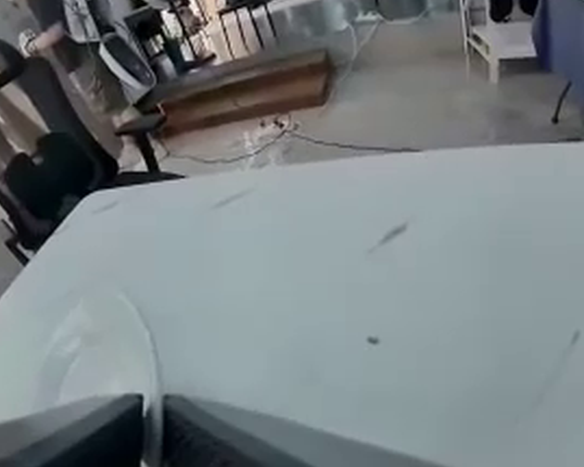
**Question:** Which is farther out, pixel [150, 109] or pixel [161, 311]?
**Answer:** pixel [150, 109]

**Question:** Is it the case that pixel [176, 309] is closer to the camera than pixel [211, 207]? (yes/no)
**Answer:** Yes.

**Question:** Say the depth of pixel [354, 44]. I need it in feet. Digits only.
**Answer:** 7.9

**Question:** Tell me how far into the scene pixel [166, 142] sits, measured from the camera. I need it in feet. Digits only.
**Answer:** 8.0

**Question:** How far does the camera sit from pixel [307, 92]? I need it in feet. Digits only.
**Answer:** 7.1

